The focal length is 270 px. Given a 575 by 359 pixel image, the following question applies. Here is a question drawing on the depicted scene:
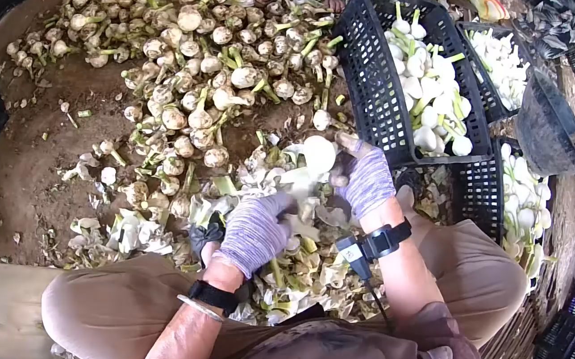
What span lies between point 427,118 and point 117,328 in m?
0.736

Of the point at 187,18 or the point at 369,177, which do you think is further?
the point at 187,18

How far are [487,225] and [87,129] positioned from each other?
114.9cm

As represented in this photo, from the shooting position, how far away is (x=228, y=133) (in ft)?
2.192

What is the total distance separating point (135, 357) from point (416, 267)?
1.220 feet

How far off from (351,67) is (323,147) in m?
0.450

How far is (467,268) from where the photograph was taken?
376 mm

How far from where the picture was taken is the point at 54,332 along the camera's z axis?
20.0 cm

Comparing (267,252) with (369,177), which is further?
(369,177)

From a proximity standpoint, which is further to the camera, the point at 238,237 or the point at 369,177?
the point at 369,177

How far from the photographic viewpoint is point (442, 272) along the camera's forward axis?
440 millimetres

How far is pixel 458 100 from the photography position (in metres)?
0.571

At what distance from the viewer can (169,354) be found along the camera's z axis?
0.241 m

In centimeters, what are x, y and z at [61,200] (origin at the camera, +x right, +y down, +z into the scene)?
(-60.9, 4.0, 55.6)

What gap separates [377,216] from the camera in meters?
0.343

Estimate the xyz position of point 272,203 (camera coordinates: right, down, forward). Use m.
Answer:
(-0.018, 0.029, 0.328)

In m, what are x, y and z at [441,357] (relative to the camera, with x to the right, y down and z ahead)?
(0.159, 0.158, 0.190)

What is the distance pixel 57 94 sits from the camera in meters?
0.582

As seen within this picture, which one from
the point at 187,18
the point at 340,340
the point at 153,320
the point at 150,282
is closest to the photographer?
the point at 340,340

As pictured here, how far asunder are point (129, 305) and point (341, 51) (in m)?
0.778

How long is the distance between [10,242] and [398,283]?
1039 mm

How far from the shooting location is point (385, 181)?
13.46 inches

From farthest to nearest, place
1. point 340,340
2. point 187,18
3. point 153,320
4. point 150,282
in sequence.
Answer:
1. point 187,18
2. point 150,282
3. point 153,320
4. point 340,340
